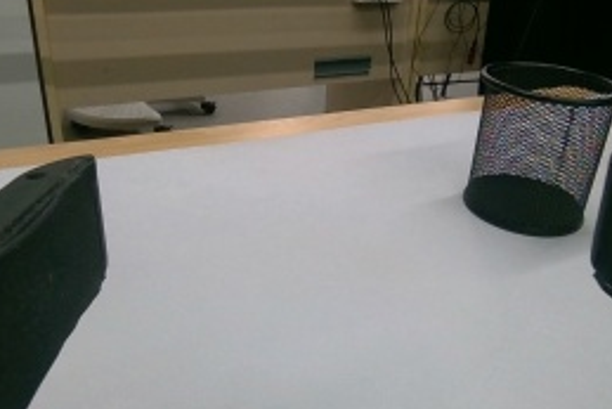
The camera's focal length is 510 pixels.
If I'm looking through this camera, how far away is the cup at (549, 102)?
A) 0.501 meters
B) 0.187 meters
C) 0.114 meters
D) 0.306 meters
D)
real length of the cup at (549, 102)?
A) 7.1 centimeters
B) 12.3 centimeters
B)
